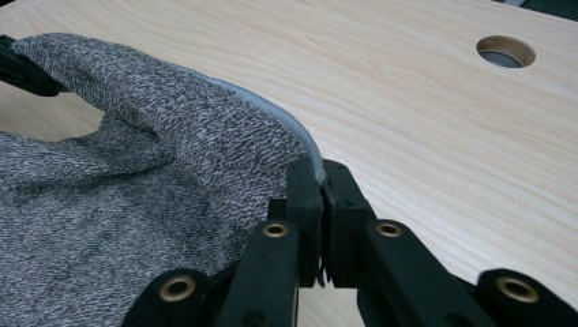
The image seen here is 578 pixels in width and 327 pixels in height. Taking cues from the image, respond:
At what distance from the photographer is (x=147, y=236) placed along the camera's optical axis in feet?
0.624

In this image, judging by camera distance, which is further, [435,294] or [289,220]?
[289,220]

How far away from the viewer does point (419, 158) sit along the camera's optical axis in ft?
0.710

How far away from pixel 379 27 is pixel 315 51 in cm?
7.8

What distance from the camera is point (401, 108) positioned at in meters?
0.246

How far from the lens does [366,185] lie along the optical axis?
0.678 ft

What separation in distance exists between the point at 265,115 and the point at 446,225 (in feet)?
0.439

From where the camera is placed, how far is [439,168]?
0.211 m

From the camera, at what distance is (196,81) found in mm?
181

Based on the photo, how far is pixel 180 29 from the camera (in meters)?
0.334

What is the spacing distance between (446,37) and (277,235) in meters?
0.313

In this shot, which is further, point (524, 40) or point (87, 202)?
point (524, 40)

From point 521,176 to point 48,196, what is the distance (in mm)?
331

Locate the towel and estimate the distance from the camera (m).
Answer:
(137, 191), 0.208 m

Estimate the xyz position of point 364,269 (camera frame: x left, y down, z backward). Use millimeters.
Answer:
(-19, 26, -73)

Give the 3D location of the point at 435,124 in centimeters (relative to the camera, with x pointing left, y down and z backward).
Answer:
(-11.6, -3.1, -23.4)

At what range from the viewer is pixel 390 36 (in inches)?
11.93

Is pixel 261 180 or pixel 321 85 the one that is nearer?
pixel 261 180
